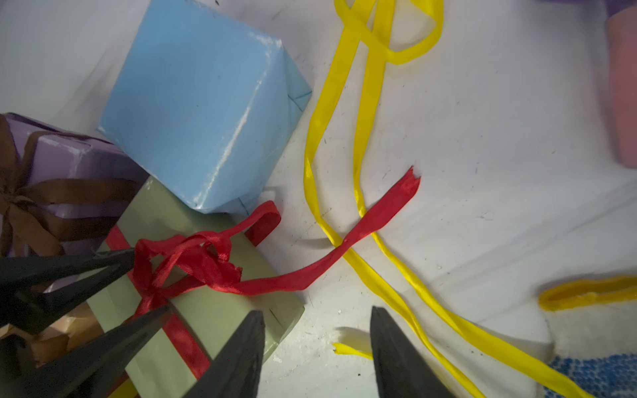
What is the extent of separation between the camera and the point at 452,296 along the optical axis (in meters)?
0.193

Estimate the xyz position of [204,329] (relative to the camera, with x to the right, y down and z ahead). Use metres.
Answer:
(-0.086, 0.098, 0.174)

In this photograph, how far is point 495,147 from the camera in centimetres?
19.0

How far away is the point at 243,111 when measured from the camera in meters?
0.160

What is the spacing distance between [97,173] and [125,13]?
0.230 m

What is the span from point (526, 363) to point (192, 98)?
0.318 metres

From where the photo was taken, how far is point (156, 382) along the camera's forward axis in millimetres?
180

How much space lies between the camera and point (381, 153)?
0.212 meters

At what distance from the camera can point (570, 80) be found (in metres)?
0.179

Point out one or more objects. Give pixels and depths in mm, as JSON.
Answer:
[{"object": "red ribbon bow", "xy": [214, 261], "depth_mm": 164}, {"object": "olive green gift box", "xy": [214, 310], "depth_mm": 173}, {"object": "loose yellow ribbon", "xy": [364, 125], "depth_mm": 210}, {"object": "light blue box", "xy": [206, 102], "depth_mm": 167}]

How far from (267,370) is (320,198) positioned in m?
0.175

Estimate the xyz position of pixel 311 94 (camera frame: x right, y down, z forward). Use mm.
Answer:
(-4, -94, 226)

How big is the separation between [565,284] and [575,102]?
5.28 inches

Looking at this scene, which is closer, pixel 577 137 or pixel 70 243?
pixel 577 137

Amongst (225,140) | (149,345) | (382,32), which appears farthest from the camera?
(382,32)

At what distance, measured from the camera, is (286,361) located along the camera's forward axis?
0.741 feet

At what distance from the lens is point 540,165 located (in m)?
0.182

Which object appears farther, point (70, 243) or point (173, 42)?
point (70, 243)
